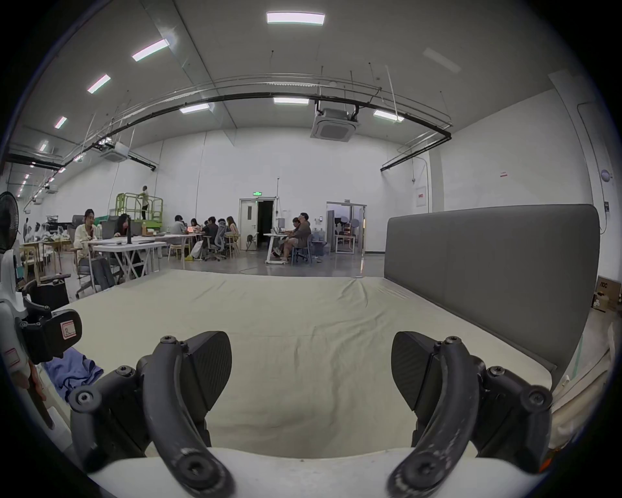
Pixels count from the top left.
nearer to lens (the point at x=329, y=264 / the point at x=332, y=122) ... the point at x=332, y=122
camera proximity the point at x=259, y=336 vs the point at x=252, y=254 ... the point at x=259, y=336
distance camera to the point at x=446, y=159 ... 593 cm
camera depth of the point at x=308, y=121 ... 623 cm
